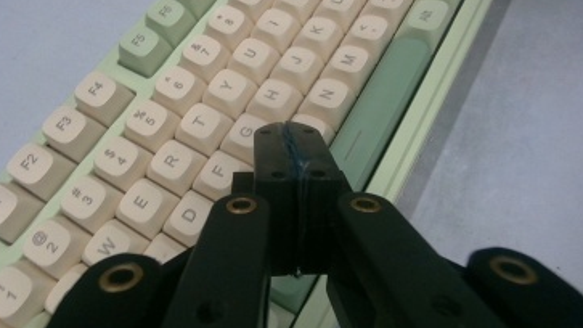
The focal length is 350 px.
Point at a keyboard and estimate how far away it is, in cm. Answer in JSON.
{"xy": [243, 55], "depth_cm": 14.6}
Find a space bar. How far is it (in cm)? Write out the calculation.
Position in the image: (358, 147)
Edge pixels: (358, 97), (398, 120)
Size in the image = √((398 - 358)² + (120 - 97)²) = 46 px
True size ≈ 1.7 cm
Depth = focal length × true size / size in the image = 350 × 1.7 / 46 = 12.9 cm
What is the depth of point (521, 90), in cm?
15.6
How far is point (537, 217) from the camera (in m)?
0.132
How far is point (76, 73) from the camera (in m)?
0.203
